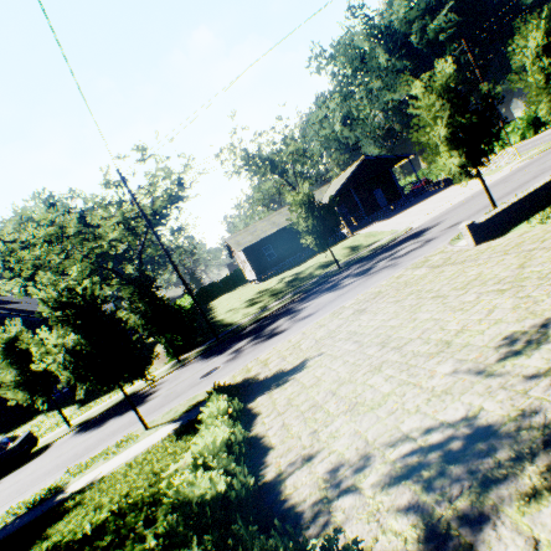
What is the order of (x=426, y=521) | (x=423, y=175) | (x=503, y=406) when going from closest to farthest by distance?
(x=426, y=521) < (x=503, y=406) < (x=423, y=175)

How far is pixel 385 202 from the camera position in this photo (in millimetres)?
46926

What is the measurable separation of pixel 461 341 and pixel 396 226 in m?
28.0

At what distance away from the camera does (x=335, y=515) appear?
12.9 feet

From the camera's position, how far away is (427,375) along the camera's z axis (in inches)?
229

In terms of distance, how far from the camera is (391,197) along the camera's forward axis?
47.0m

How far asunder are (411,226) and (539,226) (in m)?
16.7

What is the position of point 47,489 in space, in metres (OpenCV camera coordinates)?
(-7.46, 7.10, 13.79)

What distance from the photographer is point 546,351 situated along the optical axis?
14.7ft

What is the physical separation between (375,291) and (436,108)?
27.0ft

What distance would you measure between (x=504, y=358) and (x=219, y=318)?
30.2 m

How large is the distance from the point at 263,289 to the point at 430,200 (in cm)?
1770

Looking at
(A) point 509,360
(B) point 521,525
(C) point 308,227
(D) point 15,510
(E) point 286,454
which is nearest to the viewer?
(B) point 521,525

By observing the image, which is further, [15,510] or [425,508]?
[15,510]

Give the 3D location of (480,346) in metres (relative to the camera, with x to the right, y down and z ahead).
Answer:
(3.09, 1.08, 5.68)

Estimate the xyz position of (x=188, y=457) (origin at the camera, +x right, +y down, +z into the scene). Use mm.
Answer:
(-1906, 4042, 8952)

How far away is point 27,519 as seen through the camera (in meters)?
12.3

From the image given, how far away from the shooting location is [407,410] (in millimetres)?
5145

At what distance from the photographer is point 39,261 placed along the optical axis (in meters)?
31.2

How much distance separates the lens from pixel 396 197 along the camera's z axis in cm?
4711

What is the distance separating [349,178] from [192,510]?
39.4 metres

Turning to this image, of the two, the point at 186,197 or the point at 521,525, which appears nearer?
the point at 521,525

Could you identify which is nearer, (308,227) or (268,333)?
(268,333)
